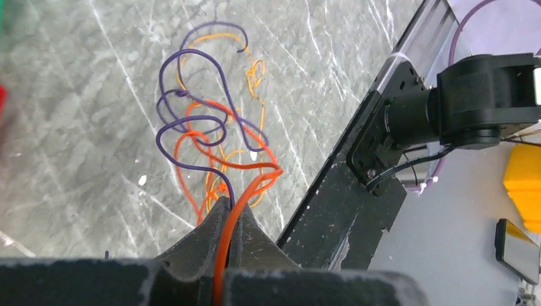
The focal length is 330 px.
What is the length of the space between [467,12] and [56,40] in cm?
62.2

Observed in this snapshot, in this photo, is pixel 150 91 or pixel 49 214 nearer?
pixel 49 214

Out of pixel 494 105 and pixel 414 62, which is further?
pixel 414 62

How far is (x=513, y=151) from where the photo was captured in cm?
66.1

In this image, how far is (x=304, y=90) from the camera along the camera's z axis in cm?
36.3

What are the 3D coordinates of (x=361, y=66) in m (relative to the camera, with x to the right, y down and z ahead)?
(0.114, -0.109, 0.428)

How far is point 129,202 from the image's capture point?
0.24 metres

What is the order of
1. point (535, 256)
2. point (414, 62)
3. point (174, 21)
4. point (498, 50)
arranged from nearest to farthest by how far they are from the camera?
1. point (174, 21)
2. point (414, 62)
3. point (498, 50)
4. point (535, 256)

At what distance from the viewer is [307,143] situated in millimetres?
355

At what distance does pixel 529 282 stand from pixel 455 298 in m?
0.26

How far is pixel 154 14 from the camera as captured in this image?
0.890 ft

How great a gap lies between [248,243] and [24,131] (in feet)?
0.65

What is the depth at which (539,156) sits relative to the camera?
616 millimetres

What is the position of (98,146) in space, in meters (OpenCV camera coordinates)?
(-0.125, -0.004, 0.232)

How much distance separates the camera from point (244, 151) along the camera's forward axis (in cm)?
30.7

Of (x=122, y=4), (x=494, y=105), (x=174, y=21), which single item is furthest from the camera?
(x=494, y=105)

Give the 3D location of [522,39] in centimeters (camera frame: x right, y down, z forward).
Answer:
(40.7, -18.3, 56.5)

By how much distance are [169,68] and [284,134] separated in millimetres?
130

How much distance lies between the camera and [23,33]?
8.39 inches

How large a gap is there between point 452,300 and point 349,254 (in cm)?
23.7

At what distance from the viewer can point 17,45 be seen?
0.689ft

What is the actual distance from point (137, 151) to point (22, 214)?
0.09 metres

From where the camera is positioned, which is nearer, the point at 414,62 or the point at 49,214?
the point at 49,214
